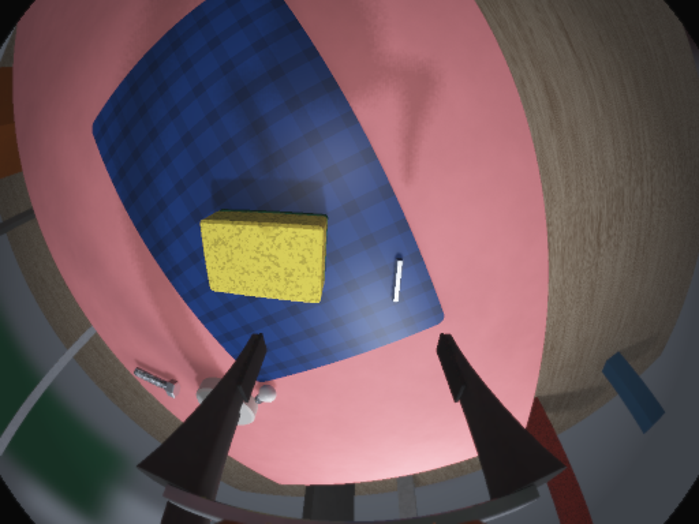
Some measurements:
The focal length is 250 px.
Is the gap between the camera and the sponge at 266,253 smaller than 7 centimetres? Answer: no
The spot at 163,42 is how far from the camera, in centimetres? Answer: Maybe 11.8 centimetres.
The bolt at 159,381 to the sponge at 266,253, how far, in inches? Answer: About 12.9 inches, straight-line.
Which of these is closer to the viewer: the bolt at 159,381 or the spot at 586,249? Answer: The closer one is the bolt at 159,381.
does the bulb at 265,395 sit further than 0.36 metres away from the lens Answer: no
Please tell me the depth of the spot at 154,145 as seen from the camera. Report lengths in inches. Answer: Roughly 6.3 inches.
